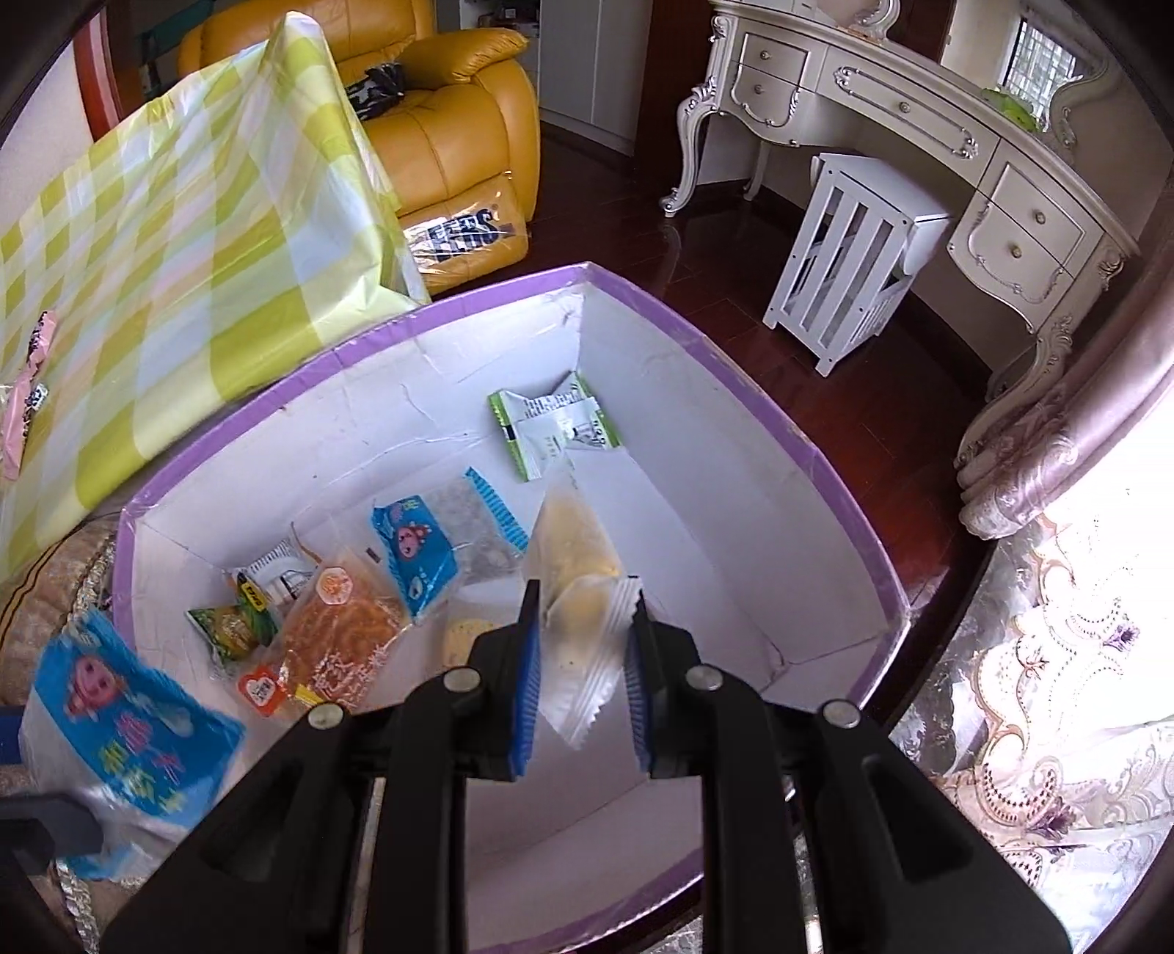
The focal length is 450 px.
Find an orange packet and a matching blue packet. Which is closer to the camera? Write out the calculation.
Orange packet: pixel (342, 632), depth ≈ 19.4 cm
Matching blue packet: pixel (415, 551), depth ≈ 21.8 cm
Compare the depths: 19.4 < 21.8
Answer: orange packet
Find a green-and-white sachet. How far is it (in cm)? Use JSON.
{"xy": [555, 430], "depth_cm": 27.5}
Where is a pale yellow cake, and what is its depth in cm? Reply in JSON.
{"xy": [580, 580], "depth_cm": 10.2}
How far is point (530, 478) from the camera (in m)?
0.282
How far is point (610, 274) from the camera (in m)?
0.221
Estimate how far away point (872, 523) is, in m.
0.822
